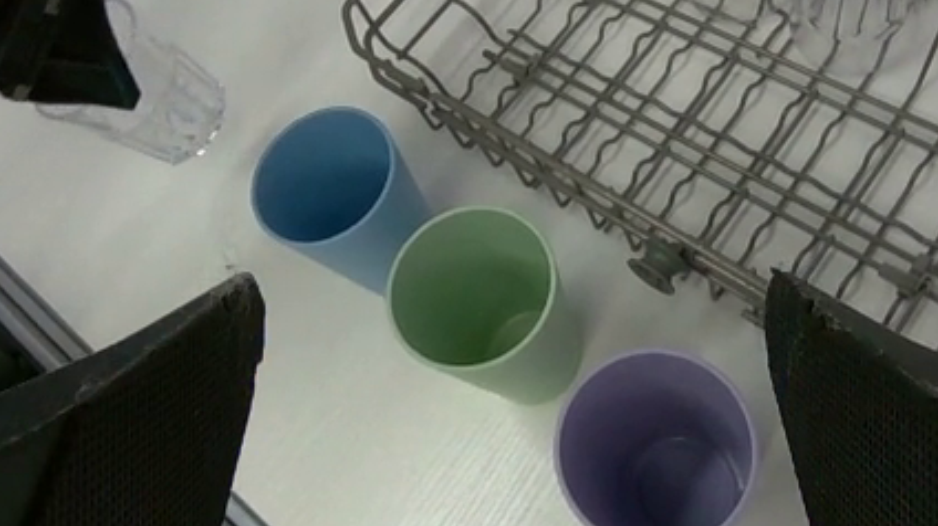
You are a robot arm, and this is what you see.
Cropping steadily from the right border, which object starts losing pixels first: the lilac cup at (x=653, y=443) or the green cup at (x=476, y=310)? The lilac cup
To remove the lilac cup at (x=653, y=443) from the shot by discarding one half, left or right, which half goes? Right
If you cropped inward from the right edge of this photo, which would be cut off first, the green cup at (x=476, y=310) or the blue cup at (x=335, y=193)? The green cup
